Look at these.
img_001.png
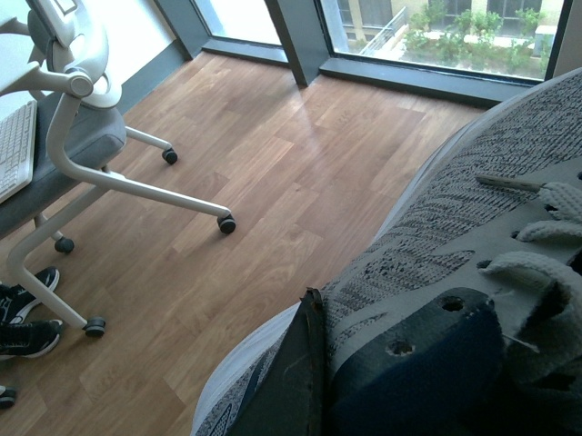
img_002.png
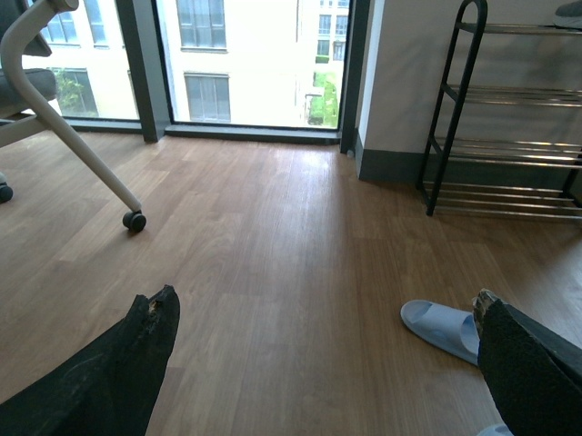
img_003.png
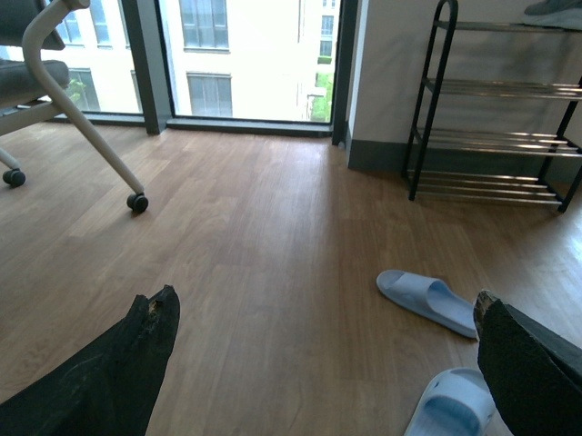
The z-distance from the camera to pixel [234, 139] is 160 cm.
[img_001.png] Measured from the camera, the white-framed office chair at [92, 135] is 70 cm away.
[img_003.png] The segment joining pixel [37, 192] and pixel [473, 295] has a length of 132 cm.
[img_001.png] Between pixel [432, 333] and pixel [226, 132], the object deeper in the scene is pixel [226, 132].
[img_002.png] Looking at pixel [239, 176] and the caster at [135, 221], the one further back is pixel [239, 176].
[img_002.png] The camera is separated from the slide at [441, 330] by 68 cm.
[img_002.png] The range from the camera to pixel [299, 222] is 104 cm.
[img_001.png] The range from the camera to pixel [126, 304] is 96 cm.
